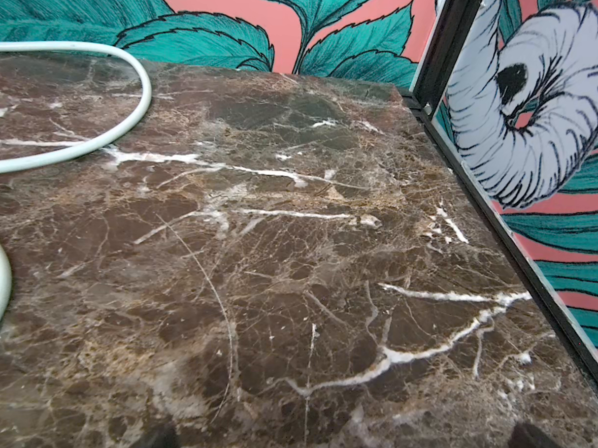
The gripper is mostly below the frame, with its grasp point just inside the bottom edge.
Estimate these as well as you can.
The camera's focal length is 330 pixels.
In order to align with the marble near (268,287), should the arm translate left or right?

left

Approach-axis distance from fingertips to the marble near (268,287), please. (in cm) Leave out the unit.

11.2

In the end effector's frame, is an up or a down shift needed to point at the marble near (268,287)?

down

